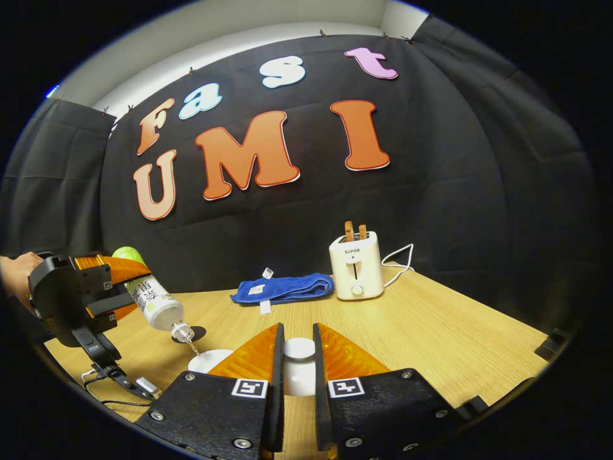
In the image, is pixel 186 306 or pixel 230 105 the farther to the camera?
pixel 230 105

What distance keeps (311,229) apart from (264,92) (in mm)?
621

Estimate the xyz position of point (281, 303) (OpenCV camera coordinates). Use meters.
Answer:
(-0.061, 0.214, 0.489)

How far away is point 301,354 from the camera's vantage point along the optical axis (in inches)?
4.05

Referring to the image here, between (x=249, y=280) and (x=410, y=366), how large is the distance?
23.74 inches

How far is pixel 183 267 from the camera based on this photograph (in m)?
0.68

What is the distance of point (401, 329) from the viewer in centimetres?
26.2

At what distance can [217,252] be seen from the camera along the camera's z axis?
664 mm

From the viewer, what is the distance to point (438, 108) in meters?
0.50

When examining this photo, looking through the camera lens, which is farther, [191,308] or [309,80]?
[309,80]

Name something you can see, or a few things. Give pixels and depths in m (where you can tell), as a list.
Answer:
- cream toaster (357,265): 0.416 m
- coaster (200,331): 0.358 m
- cup (207,360)
- white cord (399,255)
- white teacup lid (300,347): 0.111 m

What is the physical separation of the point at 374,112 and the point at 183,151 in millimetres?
720

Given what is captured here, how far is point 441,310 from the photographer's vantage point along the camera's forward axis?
0.27 metres

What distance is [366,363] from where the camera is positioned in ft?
0.27

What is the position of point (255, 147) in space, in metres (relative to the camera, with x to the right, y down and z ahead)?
(-0.163, -0.310, 0.607)

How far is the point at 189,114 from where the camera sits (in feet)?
2.12

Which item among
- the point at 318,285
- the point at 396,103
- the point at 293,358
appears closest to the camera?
the point at 293,358

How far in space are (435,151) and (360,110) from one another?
29.2 cm
